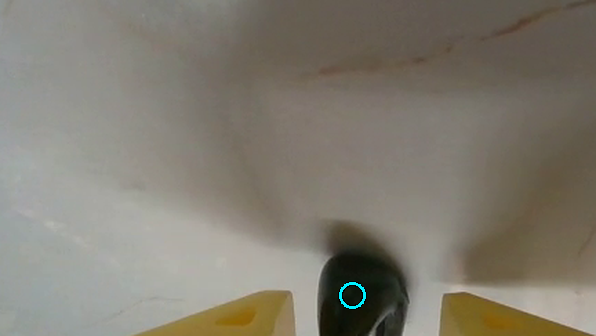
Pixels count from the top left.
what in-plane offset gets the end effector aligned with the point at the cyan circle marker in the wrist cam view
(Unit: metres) Left 0.003 metres / up 0.007 metres
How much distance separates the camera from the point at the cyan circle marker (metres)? Approximately 0.089 metres
